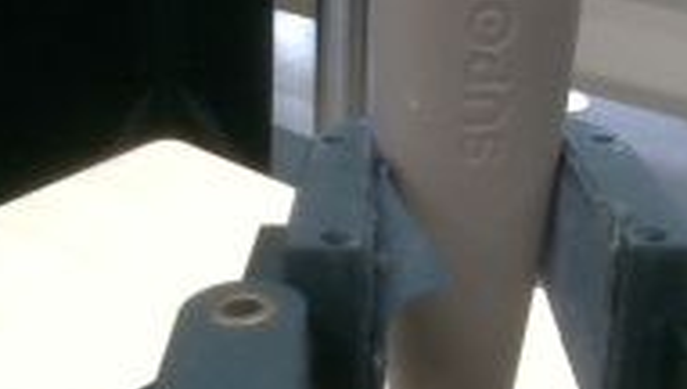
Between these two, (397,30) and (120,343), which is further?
(120,343)

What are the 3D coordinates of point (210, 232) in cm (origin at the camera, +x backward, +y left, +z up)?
(-62.7, 10.3, -2.8)

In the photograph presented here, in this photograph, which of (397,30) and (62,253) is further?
(62,253)

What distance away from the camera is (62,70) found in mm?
1537

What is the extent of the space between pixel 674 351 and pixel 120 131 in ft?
5.521

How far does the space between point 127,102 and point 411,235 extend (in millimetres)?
1662

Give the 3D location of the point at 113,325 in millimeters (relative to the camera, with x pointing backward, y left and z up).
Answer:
(-533, 150, -85)

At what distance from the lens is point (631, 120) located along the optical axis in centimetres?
235.3

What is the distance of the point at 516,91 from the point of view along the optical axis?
3.41 inches

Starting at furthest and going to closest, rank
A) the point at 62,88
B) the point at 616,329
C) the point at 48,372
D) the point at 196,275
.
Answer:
1. the point at 62,88
2. the point at 196,275
3. the point at 48,372
4. the point at 616,329

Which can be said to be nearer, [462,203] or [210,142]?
[462,203]

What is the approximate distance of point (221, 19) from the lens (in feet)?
5.126

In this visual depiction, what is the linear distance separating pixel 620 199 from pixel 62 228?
0.603 metres

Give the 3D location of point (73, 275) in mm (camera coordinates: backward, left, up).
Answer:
(-579, 192, -57)

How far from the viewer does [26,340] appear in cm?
52.2

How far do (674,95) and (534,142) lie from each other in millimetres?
1635

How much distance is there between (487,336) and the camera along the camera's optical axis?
10.0 cm

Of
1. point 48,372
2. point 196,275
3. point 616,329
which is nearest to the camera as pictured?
point 616,329

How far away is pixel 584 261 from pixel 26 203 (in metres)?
0.641

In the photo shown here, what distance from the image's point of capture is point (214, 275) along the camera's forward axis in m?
0.580

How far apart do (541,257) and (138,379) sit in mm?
432

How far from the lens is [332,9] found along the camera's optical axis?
0.791 feet

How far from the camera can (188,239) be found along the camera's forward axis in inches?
24.30
